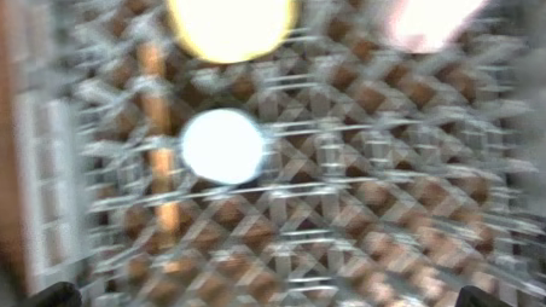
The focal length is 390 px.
Is the horizontal gap from the rack at (365, 247) to the right edge bigger than half the image width?
no
Facing the lens head-on, would the rack at (365, 247) be off to your right or left?
left
